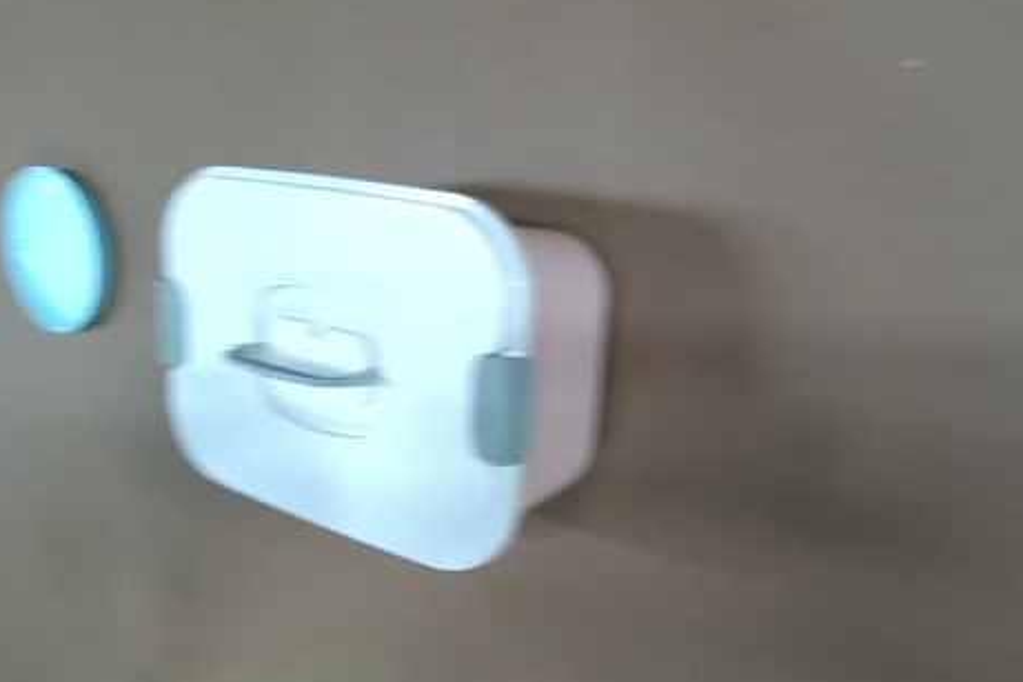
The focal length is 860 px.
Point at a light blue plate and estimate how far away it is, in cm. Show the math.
Position in the image: (58, 258)
Edge pixels: (48, 168), (63, 331)
Apparent size = √((63 − 48)² + (331 − 168)²) = 164 px
Actual size ≈ 18.1 cm
Distance = focal length × actual size ÷ apparent size = 860 × 18.1 ÷ 164 = 94.9 cm
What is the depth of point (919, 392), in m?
0.53
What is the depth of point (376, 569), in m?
0.81
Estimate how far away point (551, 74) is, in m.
0.62
